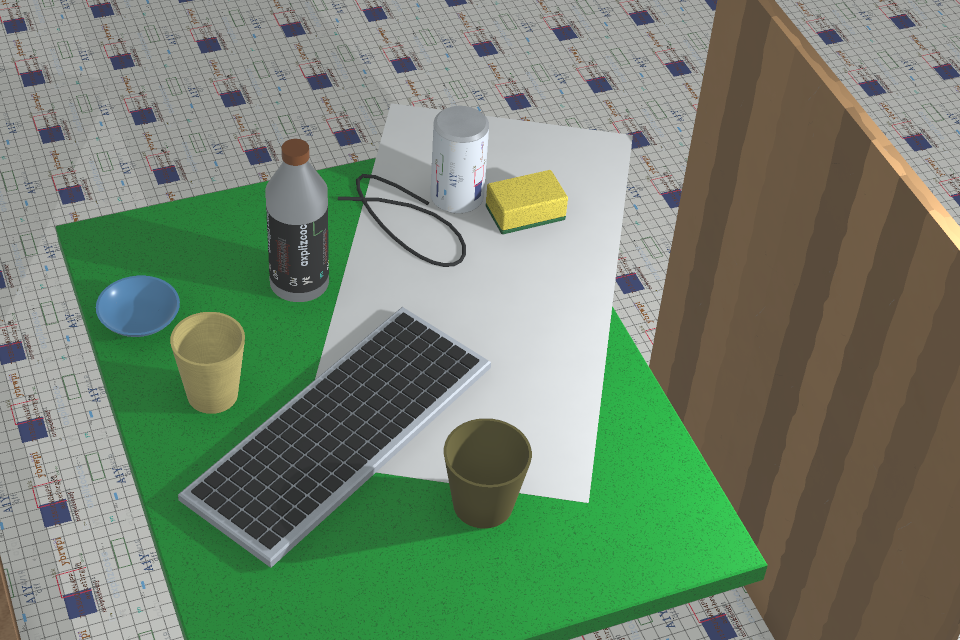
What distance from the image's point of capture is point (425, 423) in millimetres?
1872

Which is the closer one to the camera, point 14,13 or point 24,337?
point 24,337

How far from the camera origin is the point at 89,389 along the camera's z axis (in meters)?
2.775

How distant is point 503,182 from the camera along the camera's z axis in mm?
2103

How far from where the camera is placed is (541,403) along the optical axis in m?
1.913

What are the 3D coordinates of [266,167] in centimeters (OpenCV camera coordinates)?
(-39.0, -27.9, 316.2)

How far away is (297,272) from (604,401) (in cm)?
37.7

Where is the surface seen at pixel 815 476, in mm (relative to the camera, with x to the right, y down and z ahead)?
(440, 205, 2273)

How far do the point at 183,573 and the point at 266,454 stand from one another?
16.0 cm

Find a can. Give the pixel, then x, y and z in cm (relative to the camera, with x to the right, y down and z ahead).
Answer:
[459,159], at (-2.4, -19.0, 204.7)

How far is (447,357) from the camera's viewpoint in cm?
192.9

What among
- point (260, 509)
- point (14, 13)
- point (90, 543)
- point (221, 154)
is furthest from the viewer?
point (14, 13)

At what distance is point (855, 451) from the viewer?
2153 mm

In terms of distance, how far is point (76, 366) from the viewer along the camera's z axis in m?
2.807

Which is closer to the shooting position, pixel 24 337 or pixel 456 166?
pixel 456 166

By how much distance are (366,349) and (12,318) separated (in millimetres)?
1143

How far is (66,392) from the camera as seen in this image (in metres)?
2.768

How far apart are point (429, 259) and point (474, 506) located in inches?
15.70
